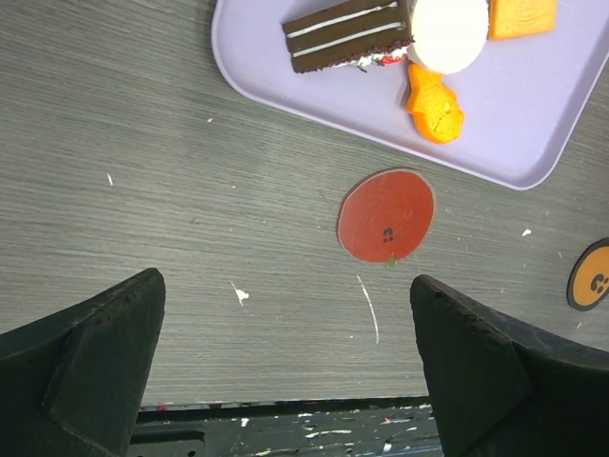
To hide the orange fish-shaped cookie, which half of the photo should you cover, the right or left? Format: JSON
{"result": "right"}

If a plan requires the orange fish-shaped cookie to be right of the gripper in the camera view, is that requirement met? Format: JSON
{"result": "yes"}

